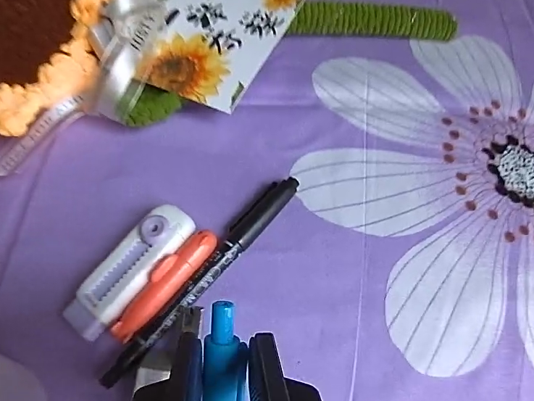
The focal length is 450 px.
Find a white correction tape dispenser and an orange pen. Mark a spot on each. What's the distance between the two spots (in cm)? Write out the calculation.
White correction tape dispenser: pixel (108, 291), depth: about 20.8 cm
Orange pen: pixel (172, 271), depth: about 20.8 cm
Offset in the image plane: about 3.3 cm
Depth offset = 20.8 - 20.8 = 0.0 cm
Straight-line distance = sqrt(offset in the image plane^2 + depth offset^2) = sqrt(3.3^2 + 0.0^2) = 3.3 cm
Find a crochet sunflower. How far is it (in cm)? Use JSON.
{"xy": [3, 51], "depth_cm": 25.3}
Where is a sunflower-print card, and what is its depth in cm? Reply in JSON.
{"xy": [228, 25], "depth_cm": 26.0}
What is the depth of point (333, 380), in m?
0.18
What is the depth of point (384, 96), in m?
0.25
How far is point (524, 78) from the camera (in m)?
0.24
